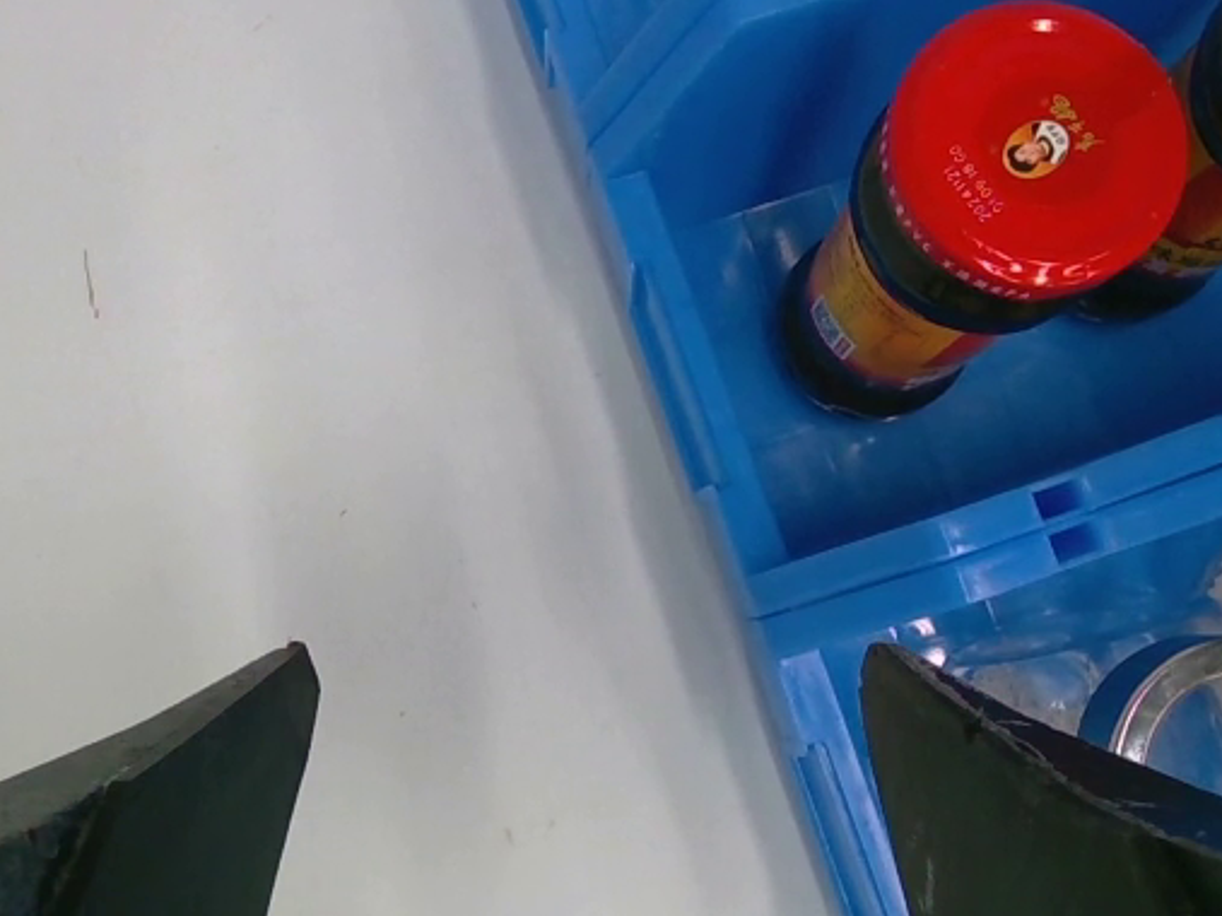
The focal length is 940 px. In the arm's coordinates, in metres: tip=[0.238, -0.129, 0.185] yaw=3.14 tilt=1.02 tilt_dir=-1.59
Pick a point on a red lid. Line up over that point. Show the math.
Red lid: at (1035, 133)
Going straight down, the gripper lands at: (577, 678)
Error right in the image ≈ 0.100 m
Error up in the image ≈ 0.116 m
Image right, in the arm's axes = (cos(yaw), sin(yaw)) = (cos(3.14), sin(3.14)) = (-1.000, 0.002)
Image up, in the arm's axes = (-sin(yaw), cos(yaw)) = (-0.002, -1.000)
Move = error right · image right + error up · image up = 0.100 · (-1.000, 0.002) + 0.116 · (-0.002, -1.000) = (-0.100, -0.116) m
Goal = tip + move = (0.238, -0.129) + (-0.100, -0.116) = (0.138, -0.245) m
Length of the move = √((-0.100)² + (-0.116)²) = 0.153 m
Lined up before the move (within 0.02 m)? 0.153 ≥ 0.02, so no
